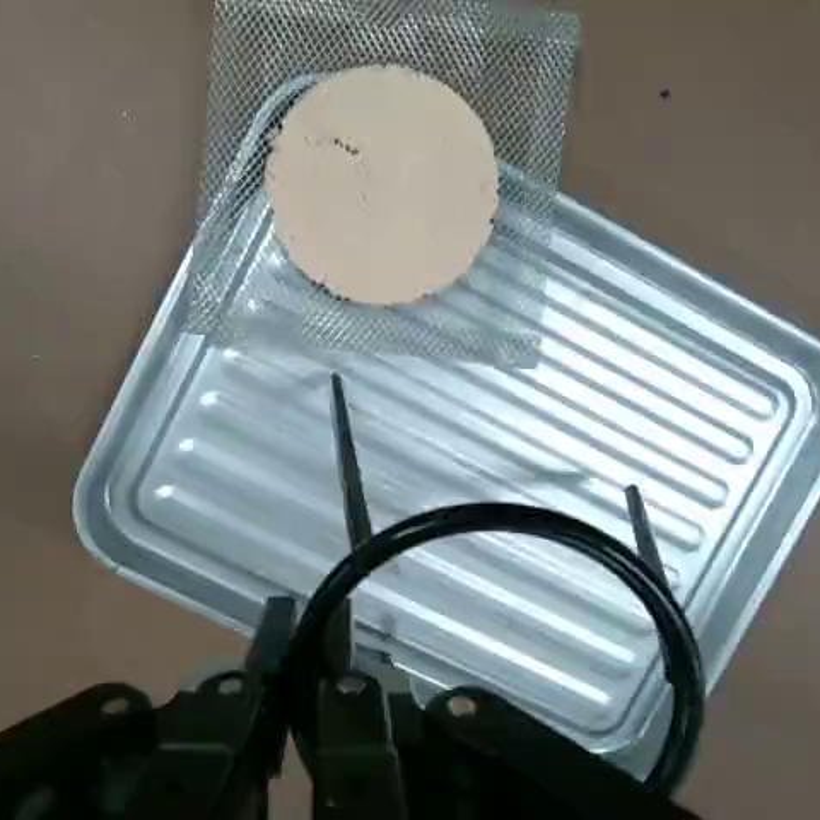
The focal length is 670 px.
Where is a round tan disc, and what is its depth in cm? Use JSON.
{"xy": [383, 175], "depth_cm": 23.6}
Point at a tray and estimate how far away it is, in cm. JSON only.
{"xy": [668, 388], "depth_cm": 26.1}
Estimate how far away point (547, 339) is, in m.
0.256
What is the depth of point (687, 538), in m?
0.267
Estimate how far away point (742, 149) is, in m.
0.255
